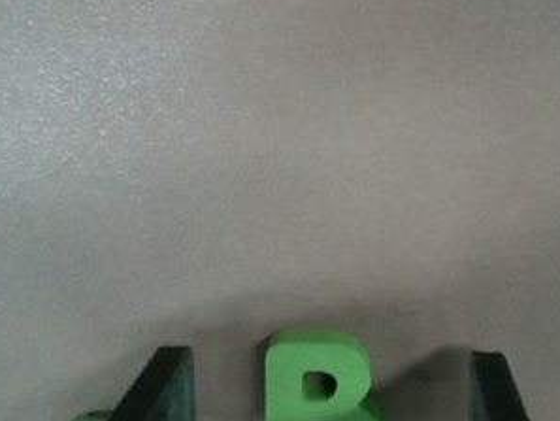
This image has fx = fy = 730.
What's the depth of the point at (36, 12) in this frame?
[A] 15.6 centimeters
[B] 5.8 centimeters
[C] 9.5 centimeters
[A] 15.6 centimeters
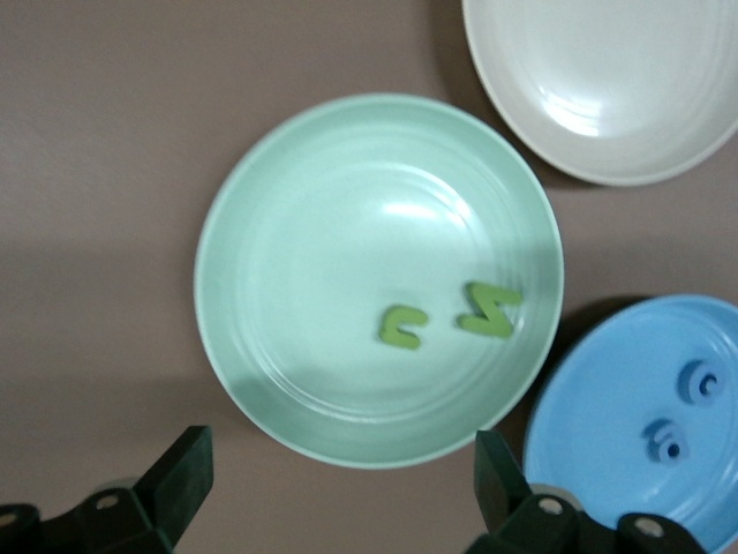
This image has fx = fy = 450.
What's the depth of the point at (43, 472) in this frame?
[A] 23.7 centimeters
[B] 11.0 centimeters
[A] 23.7 centimeters
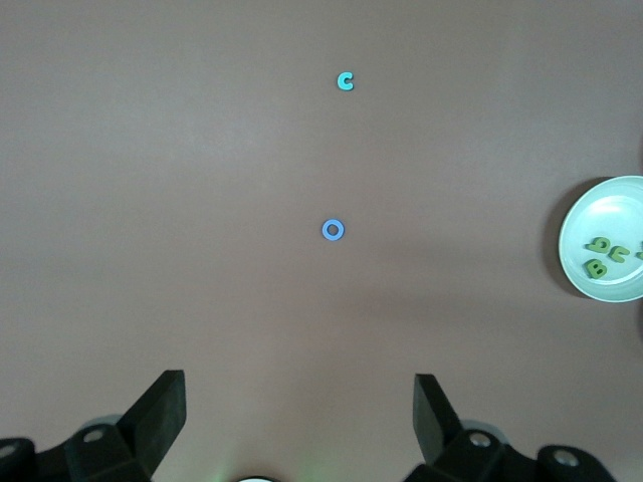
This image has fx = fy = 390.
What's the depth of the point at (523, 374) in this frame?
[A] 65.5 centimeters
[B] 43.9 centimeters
[A] 65.5 centimeters
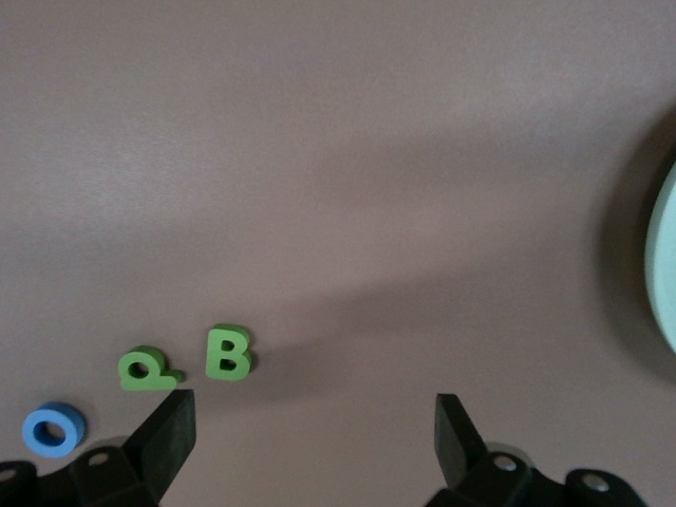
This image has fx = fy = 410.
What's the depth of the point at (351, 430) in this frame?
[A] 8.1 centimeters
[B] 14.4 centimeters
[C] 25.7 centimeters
[C] 25.7 centimeters
